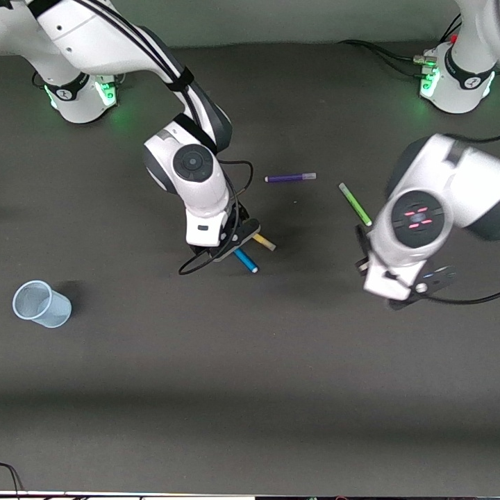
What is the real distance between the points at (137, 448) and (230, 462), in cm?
20.3
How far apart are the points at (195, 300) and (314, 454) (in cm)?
42.8
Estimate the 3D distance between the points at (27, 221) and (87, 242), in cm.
17.5
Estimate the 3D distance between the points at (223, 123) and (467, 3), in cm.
58.9
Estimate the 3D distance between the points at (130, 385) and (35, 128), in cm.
77.0
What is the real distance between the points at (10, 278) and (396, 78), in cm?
114.9
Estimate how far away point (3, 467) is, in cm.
96.8
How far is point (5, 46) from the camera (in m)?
0.969
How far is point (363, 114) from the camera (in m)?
1.237
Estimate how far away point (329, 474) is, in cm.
93.5
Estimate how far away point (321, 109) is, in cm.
123.9
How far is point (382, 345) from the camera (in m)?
1.022
